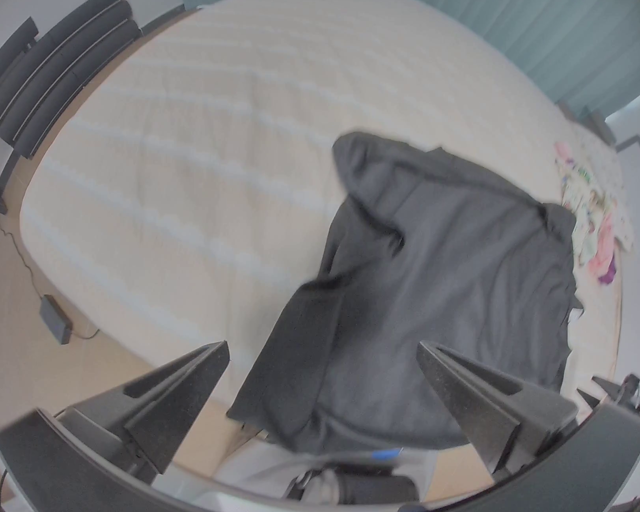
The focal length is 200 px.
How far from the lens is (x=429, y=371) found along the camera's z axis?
0.080m

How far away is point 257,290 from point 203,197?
0.103 metres

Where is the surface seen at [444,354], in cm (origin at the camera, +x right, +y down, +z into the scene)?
(5.4, 4.3, 7.6)

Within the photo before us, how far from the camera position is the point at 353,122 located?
0.719ft

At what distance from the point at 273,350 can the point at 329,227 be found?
120mm

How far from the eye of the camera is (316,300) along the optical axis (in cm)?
17.5

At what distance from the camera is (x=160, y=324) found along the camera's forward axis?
0.504 feet

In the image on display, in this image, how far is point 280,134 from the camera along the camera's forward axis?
201 mm

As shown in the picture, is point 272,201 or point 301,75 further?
point 301,75

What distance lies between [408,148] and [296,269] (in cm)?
20.1

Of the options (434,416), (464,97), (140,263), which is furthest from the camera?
(464,97)

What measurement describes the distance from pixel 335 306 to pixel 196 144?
0.722 feet

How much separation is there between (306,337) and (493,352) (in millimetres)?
242

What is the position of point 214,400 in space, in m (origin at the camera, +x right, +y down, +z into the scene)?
(-0.098, 0.135, 0.155)

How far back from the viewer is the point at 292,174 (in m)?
0.196

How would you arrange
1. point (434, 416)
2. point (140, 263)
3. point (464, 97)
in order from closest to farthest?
point (140, 263) → point (434, 416) → point (464, 97)

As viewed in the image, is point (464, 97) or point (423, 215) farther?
point (464, 97)

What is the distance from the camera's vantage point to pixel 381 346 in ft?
0.593

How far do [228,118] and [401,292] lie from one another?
268 mm

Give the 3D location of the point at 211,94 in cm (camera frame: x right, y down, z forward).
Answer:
(-13.8, -20.4, 19.6)

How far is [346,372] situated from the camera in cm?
17.2

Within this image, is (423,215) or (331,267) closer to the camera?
(331,267)

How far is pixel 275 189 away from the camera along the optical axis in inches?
7.51
